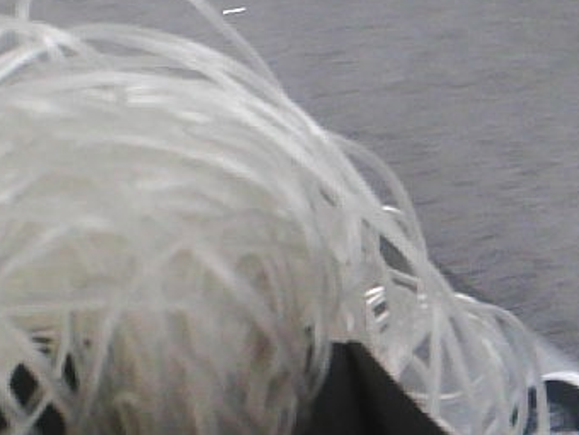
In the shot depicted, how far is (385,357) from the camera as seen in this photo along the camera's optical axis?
1.091 ft

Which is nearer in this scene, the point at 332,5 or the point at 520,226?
the point at 520,226

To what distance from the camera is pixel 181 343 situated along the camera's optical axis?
94mm

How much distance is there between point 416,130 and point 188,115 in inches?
12.04

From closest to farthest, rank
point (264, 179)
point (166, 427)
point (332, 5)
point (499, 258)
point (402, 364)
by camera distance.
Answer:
point (166, 427) < point (264, 179) < point (402, 364) < point (499, 258) < point (332, 5)

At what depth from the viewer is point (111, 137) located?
0.114 metres

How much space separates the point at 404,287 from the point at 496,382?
2.00 inches

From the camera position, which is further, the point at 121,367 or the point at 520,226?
the point at 520,226

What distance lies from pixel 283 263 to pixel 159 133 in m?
0.026

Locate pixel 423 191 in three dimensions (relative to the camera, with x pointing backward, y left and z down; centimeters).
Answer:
(-39.9, -6.2, -1.2)

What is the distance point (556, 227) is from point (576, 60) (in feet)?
0.307

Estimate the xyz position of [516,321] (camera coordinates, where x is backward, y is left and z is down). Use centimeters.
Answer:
(-34.5, -8.9, 4.1)

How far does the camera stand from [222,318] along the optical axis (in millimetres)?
98

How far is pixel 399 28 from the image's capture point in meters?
0.440

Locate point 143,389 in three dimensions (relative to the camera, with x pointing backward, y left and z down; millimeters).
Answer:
(-92, 16, 19)

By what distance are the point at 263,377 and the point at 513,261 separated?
30.5 centimetres

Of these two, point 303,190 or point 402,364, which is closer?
point 303,190

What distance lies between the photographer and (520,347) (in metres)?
0.344

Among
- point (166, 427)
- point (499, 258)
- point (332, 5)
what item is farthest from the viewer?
point (332, 5)

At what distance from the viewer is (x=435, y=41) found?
0.436 meters

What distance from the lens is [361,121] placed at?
415 millimetres

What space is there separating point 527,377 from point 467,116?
136 millimetres

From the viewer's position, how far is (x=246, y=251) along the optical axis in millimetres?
105
